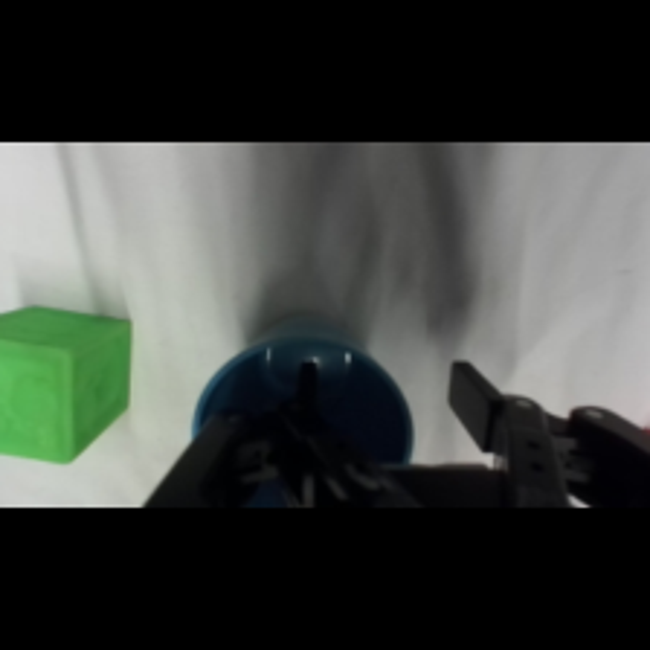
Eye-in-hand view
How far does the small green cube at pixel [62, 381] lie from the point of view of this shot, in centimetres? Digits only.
15.6
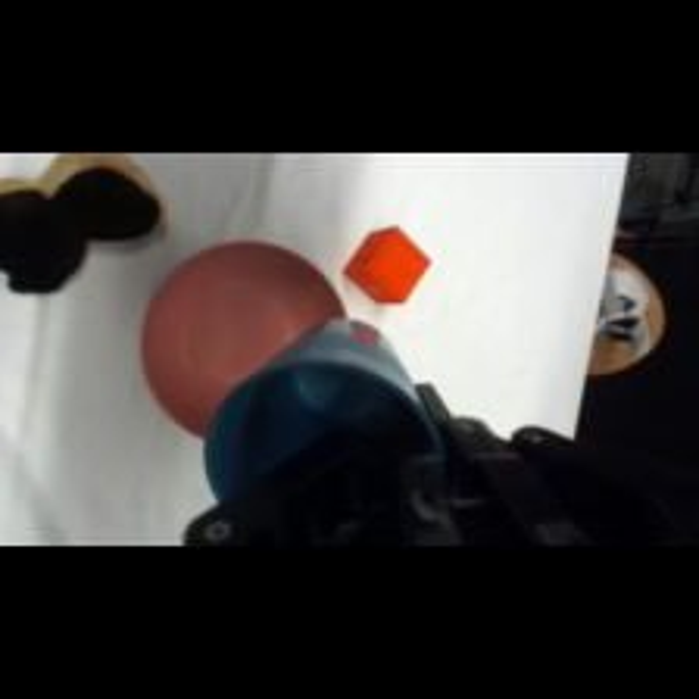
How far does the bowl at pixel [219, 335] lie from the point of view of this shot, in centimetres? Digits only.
35.9
